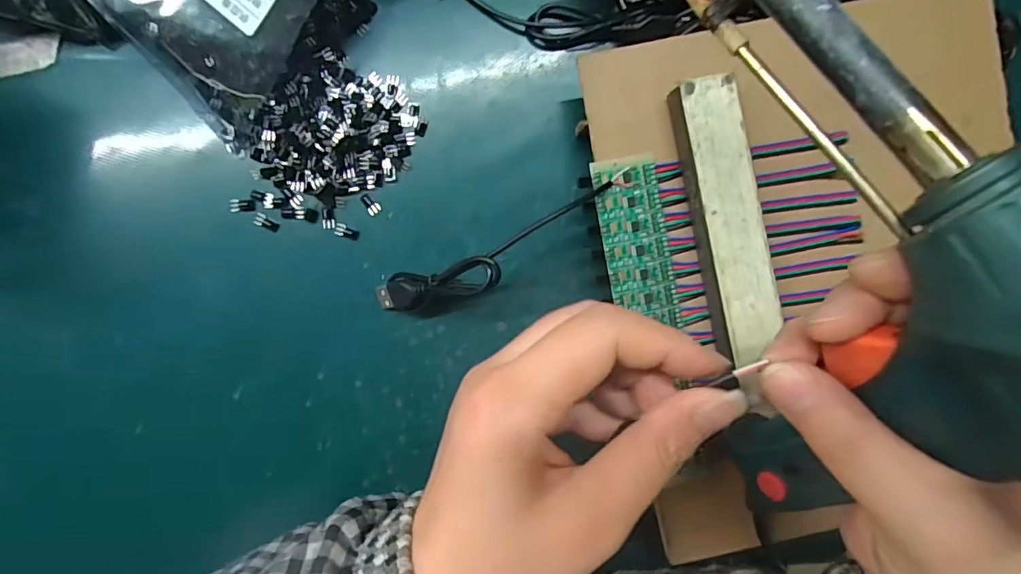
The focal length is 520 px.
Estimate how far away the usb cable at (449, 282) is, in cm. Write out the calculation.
Edge pixels: (377, 300), (629, 184)
Actual size ≈ 14.2 cm
Size in pixels = √((629 − 377)² + (300 − 184)²) = 277 px
Depth = focal length × actual size ÷ size in pixels = 520 × 14.2 ÷ 277 = 26.7 cm
